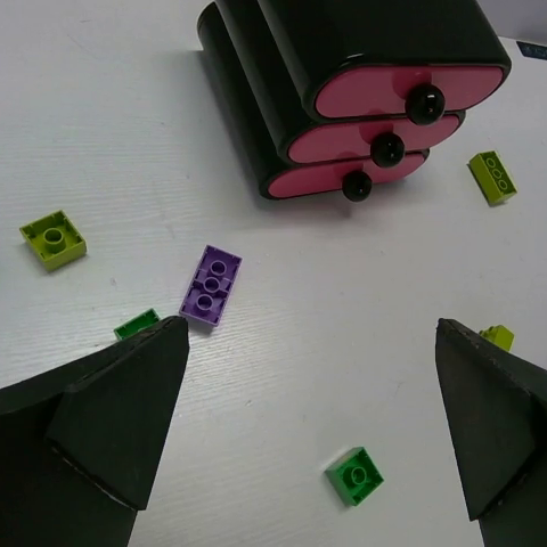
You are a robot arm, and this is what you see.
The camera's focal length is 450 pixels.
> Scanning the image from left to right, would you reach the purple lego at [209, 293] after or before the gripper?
before
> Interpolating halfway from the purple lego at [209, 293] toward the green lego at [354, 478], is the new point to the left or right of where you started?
right
